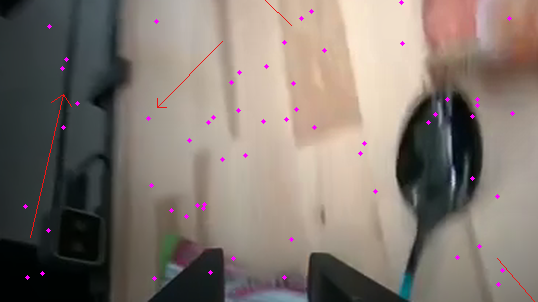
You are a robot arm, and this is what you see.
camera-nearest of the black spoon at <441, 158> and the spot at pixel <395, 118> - the black spoon at <441, 158>
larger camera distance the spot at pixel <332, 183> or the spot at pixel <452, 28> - the spot at pixel <332, 183>
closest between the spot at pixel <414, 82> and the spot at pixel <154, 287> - the spot at pixel <414, 82>
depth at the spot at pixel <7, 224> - 223 centimeters
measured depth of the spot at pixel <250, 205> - 32 centimeters
